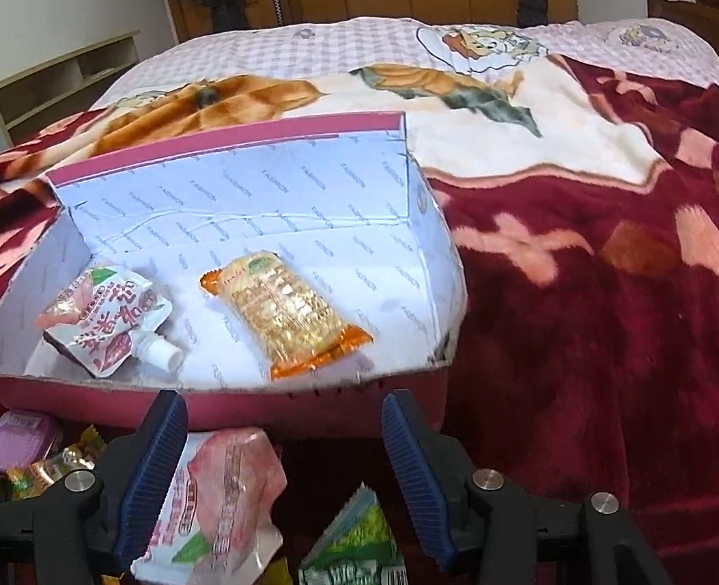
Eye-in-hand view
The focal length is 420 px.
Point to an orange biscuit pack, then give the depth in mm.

(287, 313), 215mm

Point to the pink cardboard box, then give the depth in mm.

(218, 412), 159mm

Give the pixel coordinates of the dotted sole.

Not in this picture

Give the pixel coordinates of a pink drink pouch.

(106, 327)

